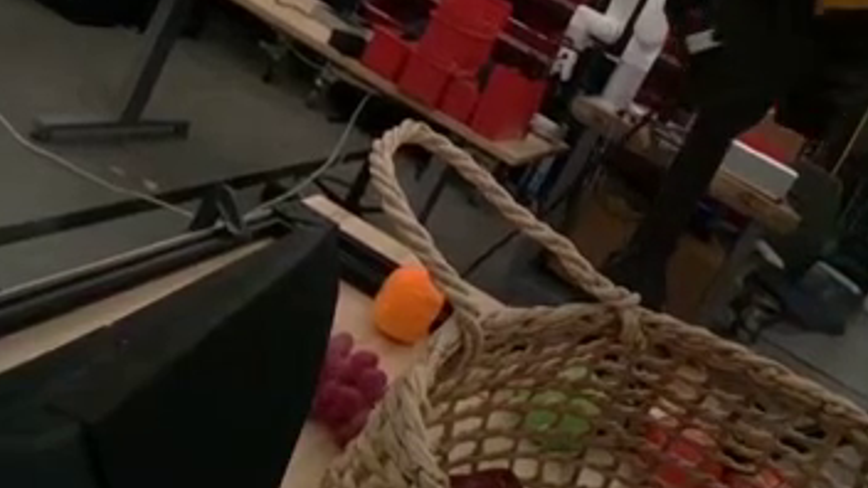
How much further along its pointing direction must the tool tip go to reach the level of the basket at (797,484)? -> 0.249 m
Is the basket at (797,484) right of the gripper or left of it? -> right
